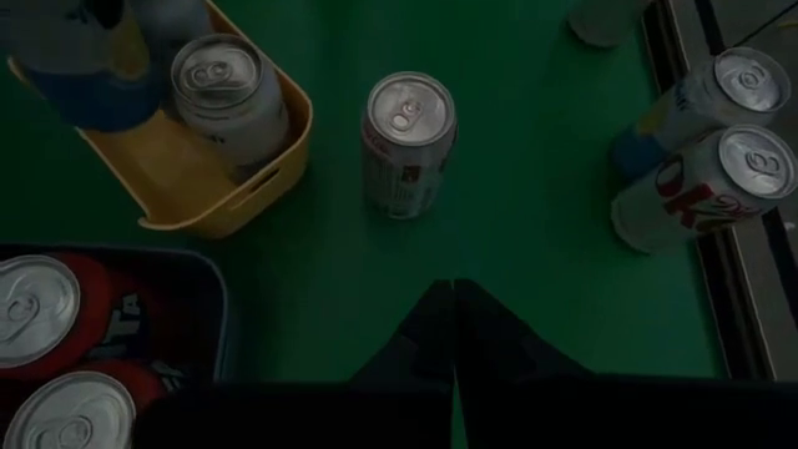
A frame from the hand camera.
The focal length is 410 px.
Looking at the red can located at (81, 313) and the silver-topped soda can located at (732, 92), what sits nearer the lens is the red can.
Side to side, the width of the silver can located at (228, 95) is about six centimetres.
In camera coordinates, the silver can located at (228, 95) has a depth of twenty-five centimetres.
